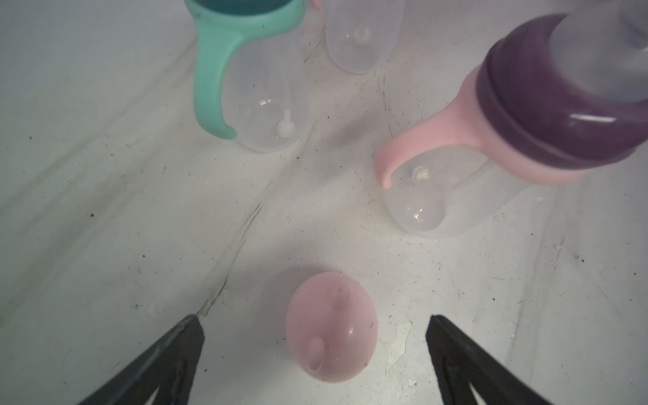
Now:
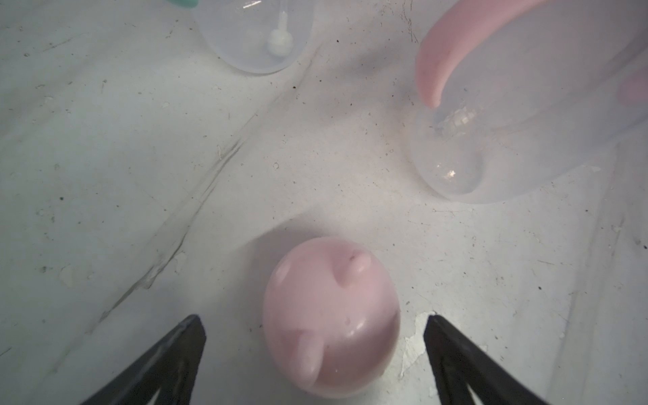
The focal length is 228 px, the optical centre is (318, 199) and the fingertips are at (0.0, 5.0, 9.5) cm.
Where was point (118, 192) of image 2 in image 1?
[180, 248]
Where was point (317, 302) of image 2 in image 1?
[320, 319]
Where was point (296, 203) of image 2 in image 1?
[304, 246]
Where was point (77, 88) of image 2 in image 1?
[147, 175]
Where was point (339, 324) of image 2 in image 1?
[335, 333]
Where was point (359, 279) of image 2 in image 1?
[347, 303]
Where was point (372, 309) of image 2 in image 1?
[357, 323]
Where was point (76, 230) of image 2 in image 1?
[155, 278]
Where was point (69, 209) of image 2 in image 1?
[149, 263]
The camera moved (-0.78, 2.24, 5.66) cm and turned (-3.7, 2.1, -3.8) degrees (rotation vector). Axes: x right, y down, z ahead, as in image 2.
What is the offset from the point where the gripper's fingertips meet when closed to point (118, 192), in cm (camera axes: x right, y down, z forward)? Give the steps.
Match in image 1: (180, 248)
Lens distortion: small
Without the rotation = (180, 248) rotated by (3.7, -2.1, 3.8) degrees = (167, 224)
Disparity in x = 167 - 118 = 49 px
Pixels from centre = 167 - 318 = -151 px
Depth = (focal length · move right - pixels from centre · move ahead) / disparity = (228 · (-0.78) - (-151) · 5.66) / 49 = (-177.84 - (-854.66)) / 49 = 676.82 / 49 = 13.8 cm
Right of the camera = (x - centre x) · depth / focal length = (118 - 318) · 13.8 / 228 = -12.1 cm
Down from the camera = (y - centre y) · depth / focal length = (192 - 199) · 13.8 / 228 = -0.4 cm
From the fingertips = (right, down, depth) - fingertips = (-12.1, -0.4, 13.8) - (0.0, 5.0, 9.5) = (-12.1, -5.4, 4.3) cm
Between the fingers? no
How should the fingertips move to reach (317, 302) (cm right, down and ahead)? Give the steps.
Match in image 1: (320, 319)
Lens distortion: small, but non-square pixels can throw off triangulation
Depth ≈ 8.6 cm
Right of the camera ≈ 0.0 cm
Down from the camera ≈ 3.6 cm
From the fingertips = (right, down, depth) - fingertips = (0.0, 3.6, 8.6) - (0.0, 5.0, 9.5) = (0.0, -1.4, -0.9) cm
Between the fingers? maybe
